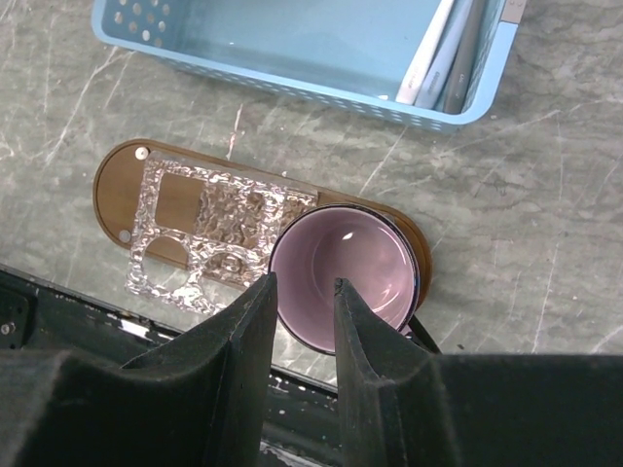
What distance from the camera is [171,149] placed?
37.0 centimetres

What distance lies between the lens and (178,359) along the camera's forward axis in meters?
0.075

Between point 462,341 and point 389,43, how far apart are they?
250mm

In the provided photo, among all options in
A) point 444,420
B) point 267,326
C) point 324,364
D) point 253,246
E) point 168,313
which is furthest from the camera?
point 168,313

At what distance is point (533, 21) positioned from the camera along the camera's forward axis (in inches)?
12.49

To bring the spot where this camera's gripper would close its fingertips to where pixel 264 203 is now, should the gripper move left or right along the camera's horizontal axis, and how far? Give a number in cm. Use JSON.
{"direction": "left", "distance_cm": 2.6}

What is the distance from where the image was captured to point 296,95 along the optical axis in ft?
1.181

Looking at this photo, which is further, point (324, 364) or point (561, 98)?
point (324, 364)

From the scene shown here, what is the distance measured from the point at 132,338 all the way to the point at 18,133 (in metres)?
0.246

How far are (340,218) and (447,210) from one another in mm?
116

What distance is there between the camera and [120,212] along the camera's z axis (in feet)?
1.256

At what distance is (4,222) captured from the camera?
451 mm

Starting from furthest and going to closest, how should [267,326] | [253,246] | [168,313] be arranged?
[168,313]
[253,246]
[267,326]

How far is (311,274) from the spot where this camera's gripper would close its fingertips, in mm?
161

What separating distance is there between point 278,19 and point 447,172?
0.643 ft

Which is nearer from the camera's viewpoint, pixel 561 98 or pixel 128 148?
pixel 561 98

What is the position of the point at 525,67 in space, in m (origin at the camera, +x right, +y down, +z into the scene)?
(0.165, -0.128, 0.320)

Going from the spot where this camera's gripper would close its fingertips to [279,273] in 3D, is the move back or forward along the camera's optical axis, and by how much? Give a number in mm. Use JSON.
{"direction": "forward", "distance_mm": 113}

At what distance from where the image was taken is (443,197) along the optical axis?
338mm

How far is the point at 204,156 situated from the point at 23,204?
0.735ft

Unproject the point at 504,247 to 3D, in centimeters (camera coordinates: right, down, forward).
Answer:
(15.2, 1.1, 32.8)

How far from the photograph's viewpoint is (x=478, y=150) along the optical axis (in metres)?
0.330

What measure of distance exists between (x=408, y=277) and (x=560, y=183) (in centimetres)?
16.6

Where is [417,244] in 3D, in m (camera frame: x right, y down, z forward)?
(0.079, 0.008, 0.317)

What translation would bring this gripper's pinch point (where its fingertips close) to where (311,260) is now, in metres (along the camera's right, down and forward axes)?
(0.003, 0.001, 0.152)

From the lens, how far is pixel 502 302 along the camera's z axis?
0.329m

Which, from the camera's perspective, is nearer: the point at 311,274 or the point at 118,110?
the point at 311,274
